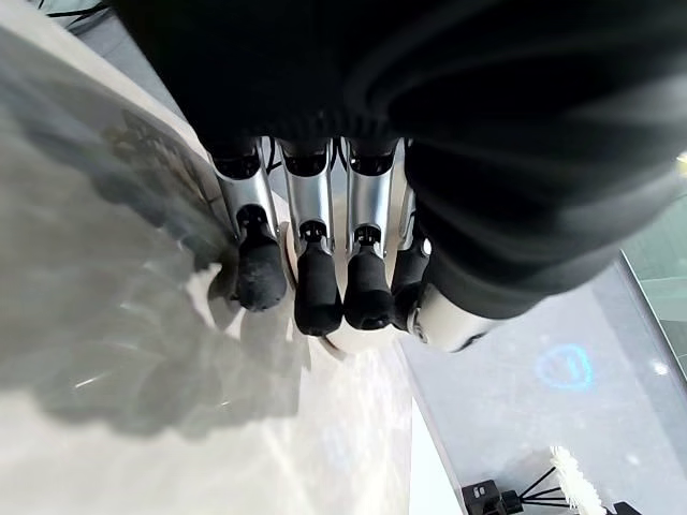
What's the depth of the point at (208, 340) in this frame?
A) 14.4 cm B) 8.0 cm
B
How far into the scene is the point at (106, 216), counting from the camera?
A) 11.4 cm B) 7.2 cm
B
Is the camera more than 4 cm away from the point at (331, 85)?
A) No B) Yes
B
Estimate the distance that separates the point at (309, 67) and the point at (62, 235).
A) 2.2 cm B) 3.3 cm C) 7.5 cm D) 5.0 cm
D
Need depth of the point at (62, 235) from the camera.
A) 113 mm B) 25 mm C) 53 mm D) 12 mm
C
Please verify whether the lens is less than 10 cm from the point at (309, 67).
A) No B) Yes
B
